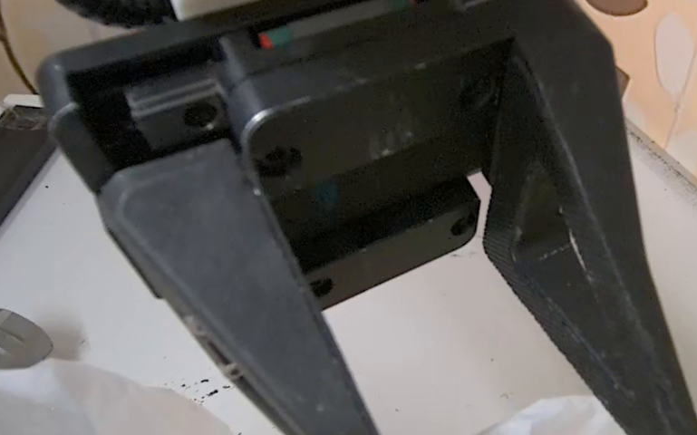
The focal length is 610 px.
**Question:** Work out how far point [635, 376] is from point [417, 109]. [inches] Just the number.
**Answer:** 2.5

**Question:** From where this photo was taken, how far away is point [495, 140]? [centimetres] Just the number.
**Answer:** 13.5

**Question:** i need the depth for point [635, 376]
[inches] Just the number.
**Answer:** 4.0

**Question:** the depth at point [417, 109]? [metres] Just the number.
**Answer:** 0.123

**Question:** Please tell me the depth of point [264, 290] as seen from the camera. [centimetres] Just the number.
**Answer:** 10.6

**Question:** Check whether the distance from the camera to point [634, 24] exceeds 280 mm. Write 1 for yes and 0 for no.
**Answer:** 1

